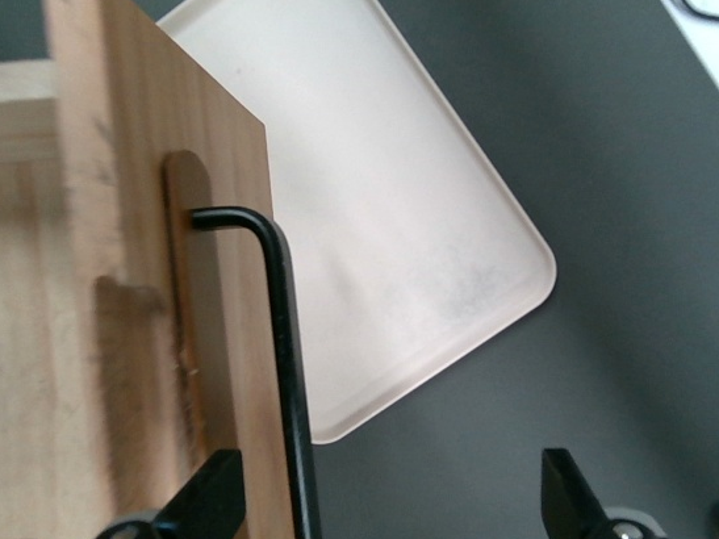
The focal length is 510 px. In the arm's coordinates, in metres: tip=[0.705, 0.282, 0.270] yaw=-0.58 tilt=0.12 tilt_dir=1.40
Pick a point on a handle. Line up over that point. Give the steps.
Handle: at (291, 389)
Where the gripper would land: (425, 339)
Gap right in the picture ≈ -0.034 m
Gap up in the picture ≈ 0.019 m, after correcting for the viewing angle (in raw pixels, the point is below the landing spot)
Picture right, in the arm's axes = (cos(yaw), sin(yaw)) = (cos(-0.58), sin(-0.58)) = (0.836, -0.548)
Picture up, in the arm's axes = (-sin(yaw), cos(yaw)) = (0.548, 0.836)
Move = gap right · picture right + gap up · picture up = -0.034 · (0.836, -0.548) + 0.019 · (0.548, 0.836) = (-0.018, 0.035) m
New position = tip + move = (0.705, 0.282) + (-0.018, 0.035) = (0.687, 0.317) m
Length of the move = √((-0.018)² + 0.035²) = 0.039 m
Lined up to begin with (within 0.02 m)? 0.039 ≥ 0.02, so no
